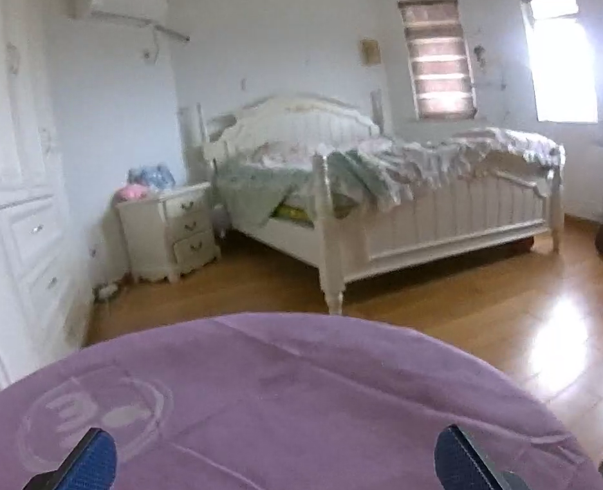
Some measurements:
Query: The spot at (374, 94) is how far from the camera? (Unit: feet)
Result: 15.2
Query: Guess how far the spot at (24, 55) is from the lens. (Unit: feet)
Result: 5.7
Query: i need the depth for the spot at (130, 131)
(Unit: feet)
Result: 10.9
